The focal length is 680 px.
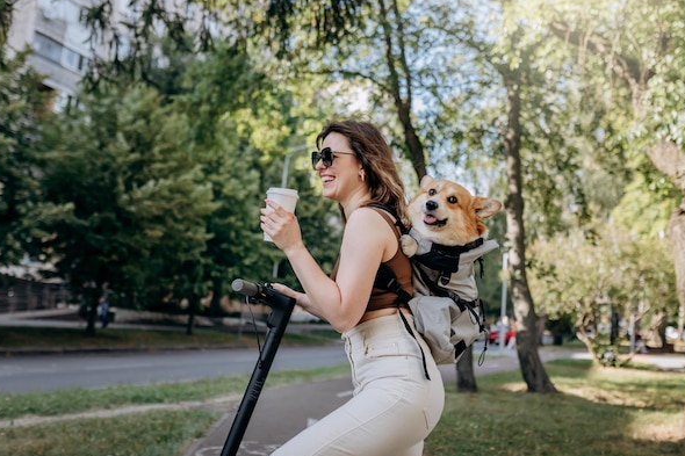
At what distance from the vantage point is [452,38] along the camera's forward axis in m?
13.5

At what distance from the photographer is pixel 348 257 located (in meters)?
2.18

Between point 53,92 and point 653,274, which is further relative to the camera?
point 653,274

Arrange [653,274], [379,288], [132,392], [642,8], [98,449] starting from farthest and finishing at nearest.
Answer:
1. [653,274]
2. [132,392]
3. [642,8]
4. [98,449]
5. [379,288]

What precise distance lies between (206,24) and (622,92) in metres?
6.59

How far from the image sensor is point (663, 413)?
1198 centimetres

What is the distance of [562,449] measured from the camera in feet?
25.8

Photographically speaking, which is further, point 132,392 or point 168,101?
point 168,101

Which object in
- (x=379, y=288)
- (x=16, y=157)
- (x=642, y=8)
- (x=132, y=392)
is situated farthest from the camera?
(x=16, y=157)

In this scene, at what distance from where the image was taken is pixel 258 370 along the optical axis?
2.31 meters

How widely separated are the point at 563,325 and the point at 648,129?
1718 inches

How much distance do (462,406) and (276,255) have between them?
65.3ft

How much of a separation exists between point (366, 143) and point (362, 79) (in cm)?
1211

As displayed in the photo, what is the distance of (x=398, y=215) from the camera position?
2.45 meters

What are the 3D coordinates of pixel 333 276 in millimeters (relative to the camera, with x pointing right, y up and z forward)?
(-32, -178, 2466)

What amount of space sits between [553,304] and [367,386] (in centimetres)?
2666

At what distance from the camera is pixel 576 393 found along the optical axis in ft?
50.4

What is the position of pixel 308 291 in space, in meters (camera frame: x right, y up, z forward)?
(-0.11, -0.21, 2.18)

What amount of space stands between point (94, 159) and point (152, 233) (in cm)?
300

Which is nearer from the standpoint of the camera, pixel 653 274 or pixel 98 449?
pixel 98 449

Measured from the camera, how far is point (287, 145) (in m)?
17.3

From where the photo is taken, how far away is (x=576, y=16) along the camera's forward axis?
827cm

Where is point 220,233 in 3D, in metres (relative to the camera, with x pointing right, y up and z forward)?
(-5.49, -0.26, 30.41)
